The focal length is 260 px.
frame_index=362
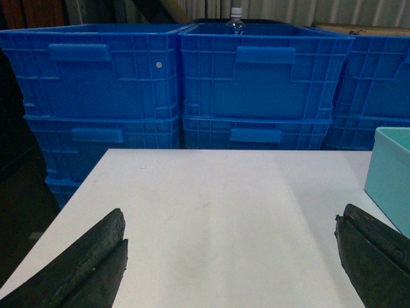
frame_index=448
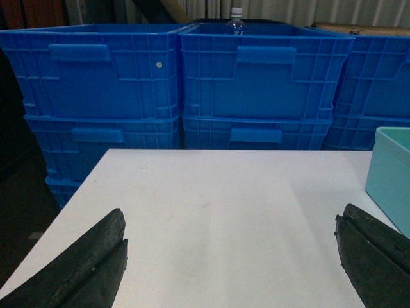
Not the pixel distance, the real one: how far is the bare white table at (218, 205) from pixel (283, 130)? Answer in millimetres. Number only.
247
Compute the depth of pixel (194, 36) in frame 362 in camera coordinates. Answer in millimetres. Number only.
456
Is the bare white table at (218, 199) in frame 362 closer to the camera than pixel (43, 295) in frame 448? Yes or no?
No
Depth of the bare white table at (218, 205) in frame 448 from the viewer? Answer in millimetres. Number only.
386
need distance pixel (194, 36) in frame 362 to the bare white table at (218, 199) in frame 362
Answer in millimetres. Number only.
289
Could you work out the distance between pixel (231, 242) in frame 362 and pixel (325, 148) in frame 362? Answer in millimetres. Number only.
393
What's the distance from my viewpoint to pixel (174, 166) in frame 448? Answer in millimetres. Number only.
476
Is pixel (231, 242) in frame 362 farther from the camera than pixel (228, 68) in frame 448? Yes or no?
No
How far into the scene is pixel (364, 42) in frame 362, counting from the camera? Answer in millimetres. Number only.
489
